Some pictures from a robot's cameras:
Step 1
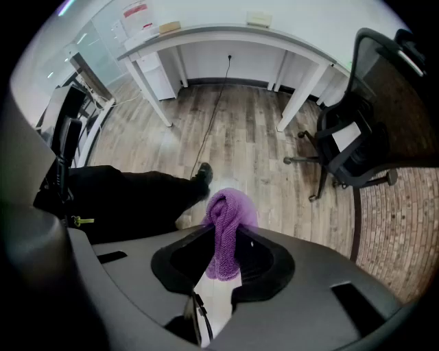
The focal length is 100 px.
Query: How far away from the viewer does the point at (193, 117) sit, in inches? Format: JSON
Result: {"result_in": 35.0}
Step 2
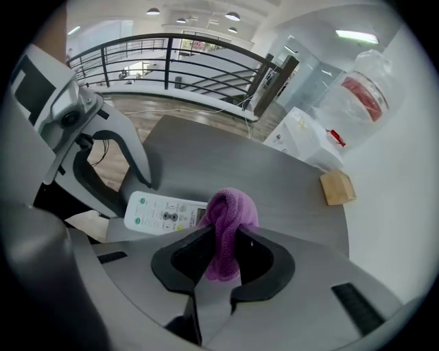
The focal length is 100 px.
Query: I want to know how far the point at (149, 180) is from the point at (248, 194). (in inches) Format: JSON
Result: {"result_in": 6.5}
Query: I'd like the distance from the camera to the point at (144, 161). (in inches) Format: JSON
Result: {"result_in": 4.3}
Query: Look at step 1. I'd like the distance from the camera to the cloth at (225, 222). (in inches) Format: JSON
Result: {"result_in": 3.6}
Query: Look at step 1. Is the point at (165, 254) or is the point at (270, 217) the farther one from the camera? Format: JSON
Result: {"result": "point at (270, 217)"}
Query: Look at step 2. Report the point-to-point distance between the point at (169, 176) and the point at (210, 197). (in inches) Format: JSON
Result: {"result_in": 3.0}
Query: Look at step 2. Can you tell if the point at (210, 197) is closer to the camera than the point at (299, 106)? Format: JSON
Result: {"result": true}
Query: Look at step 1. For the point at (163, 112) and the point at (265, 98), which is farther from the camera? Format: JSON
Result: {"result": "point at (265, 98)"}
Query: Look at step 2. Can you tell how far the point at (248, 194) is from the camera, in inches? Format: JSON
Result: {"result_in": 7.5}
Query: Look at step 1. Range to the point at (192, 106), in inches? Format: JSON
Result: {"result_in": 36.7}
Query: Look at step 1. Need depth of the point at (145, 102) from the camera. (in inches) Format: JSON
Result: {"result_in": 40.6}
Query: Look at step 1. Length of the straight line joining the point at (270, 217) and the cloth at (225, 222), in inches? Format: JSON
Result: {"result_in": 26.8}
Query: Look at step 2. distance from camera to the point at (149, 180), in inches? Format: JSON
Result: {"result_in": 4.7}
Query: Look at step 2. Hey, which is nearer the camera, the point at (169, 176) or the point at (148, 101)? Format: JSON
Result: {"result": "point at (169, 176)"}
